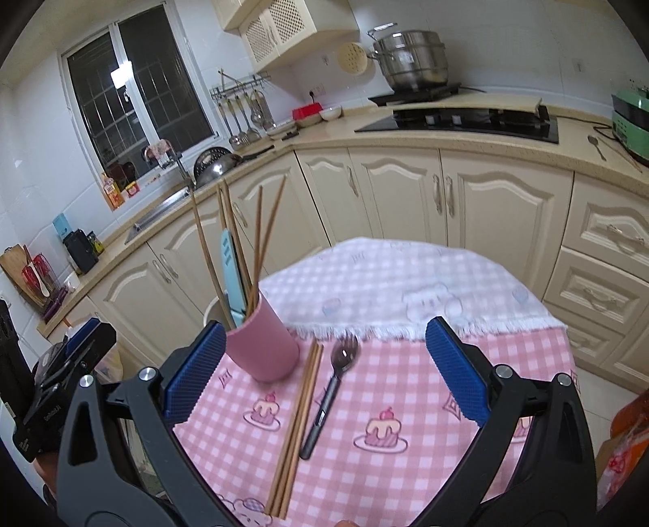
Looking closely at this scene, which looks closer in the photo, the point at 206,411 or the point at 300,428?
the point at 300,428

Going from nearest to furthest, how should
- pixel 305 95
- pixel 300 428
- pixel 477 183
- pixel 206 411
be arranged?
pixel 300 428
pixel 206 411
pixel 477 183
pixel 305 95

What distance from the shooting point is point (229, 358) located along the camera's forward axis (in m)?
0.337

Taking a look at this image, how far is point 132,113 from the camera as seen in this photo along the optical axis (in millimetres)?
1077

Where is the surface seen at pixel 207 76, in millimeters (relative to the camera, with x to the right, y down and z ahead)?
(-798, -1158, 1235)

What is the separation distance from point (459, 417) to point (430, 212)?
72.9 cm

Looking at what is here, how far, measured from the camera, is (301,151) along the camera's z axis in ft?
3.865

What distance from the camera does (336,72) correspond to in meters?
1.326

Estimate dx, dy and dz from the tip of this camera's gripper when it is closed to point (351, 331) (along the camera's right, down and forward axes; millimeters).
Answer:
(30, 69, 182)

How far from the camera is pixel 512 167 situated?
0.481 meters

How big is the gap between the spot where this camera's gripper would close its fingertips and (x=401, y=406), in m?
0.172

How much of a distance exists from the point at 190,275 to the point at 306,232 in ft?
2.226

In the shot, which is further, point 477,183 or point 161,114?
point 161,114

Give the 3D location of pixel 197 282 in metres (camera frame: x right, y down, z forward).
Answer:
(-0.631, 0.161, 1.100)

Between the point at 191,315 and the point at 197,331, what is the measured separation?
0.349 feet

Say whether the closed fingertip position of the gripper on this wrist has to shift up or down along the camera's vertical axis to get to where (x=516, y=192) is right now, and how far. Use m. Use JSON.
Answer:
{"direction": "up", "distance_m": 0.186}

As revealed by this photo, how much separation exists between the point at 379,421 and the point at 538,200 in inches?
24.72

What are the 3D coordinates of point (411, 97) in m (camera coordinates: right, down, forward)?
(0.291, -0.524, 0.709)

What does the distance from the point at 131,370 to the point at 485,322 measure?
1.546 meters

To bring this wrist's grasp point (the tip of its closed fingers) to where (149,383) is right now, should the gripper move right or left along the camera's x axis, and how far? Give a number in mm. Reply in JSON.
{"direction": "left", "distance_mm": 60}

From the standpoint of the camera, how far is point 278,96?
5.220 ft

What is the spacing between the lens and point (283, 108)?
1644 mm

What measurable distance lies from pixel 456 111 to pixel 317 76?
1224 mm

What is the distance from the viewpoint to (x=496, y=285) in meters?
0.282

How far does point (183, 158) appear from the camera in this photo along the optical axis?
137.1 centimetres

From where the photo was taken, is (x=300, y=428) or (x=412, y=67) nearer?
(x=300, y=428)

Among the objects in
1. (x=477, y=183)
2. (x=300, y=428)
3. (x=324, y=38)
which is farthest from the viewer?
(x=324, y=38)
